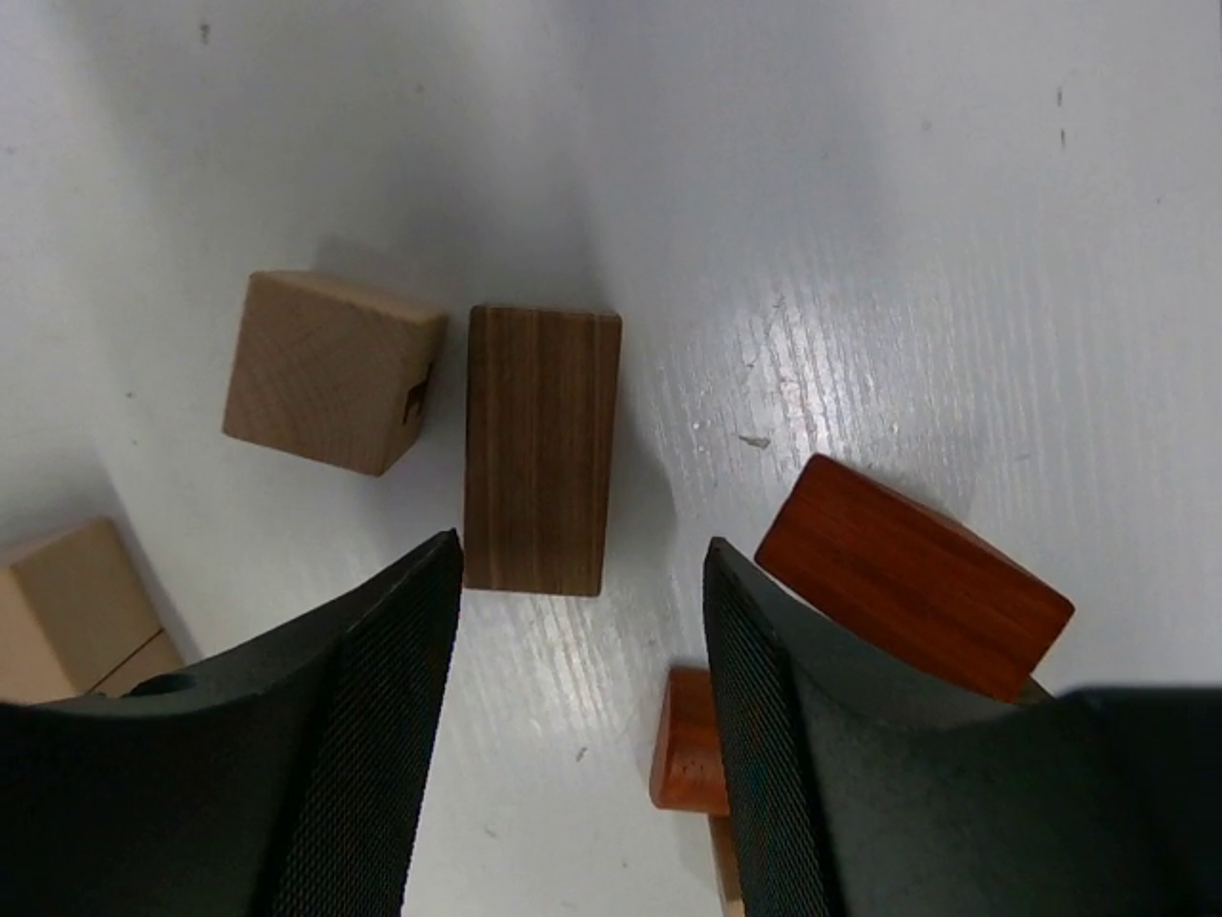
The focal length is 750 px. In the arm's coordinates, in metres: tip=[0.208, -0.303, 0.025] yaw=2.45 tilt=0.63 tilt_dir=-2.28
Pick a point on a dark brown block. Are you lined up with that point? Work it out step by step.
Dark brown block: pixel (541, 367)
Going straight down, the gripper lands at: (579, 539)
Error right in the image: about -0.007 m
Error up in the image: about 0.036 m
Image right, in the arm's axes = (cos(yaw), sin(yaw)) = (cos(2.45), sin(2.45)) = (-0.770, 0.638)
Image up, in the arm's axes = (-sin(yaw), cos(yaw)) = (-0.638, -0.770)
Move = error right * image right + error up * image up = -0.007 * (-0.770, 0.638) + 0.036 * (-0.638, -0.770) = (-0.018, -0.032) m
Goal = tip + move = (0.208, -0.303) + (-0.018, -0.032) = (0.190, -0.335) m
Length of the move = sqrt((-0.018)^2 + (-0.032)^2) = 0.037 m
Lined up (within 0.02 m)? 0.037 >= 0.02, so no
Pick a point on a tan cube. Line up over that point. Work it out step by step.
Tan cube: pixel (79, 616)
Going straight down, the gripper lands at: (579, 539)
Error right in the image: about -0.102 m
Error up in the image: about -0.013 m
Image right, in the arm's axes = (cos(yaw), sin(yaw)) = (cos(2.45), sin(2.45)) = (-0.770, 0.638)
Image up, in the arm's axes = (-sin(yaw), cos(yaw)) = (-0.638, -0.770)
Move = error right * image right + error up * image up = -0.102 * (-0.770, 0.638) + (-0.013) * (-0.638, -0.770) = (0.087, -0.055) m
Goal = tip + move = (0.208, -0.303) + (0.087, -0.055) = (0.295, -0.358) m
Length of the move = sqrt(0.087^2 + (-0.055)^2) = 0.103 m
Already lined up (within 0.02 m)? 0.103 >= 0.02, so no
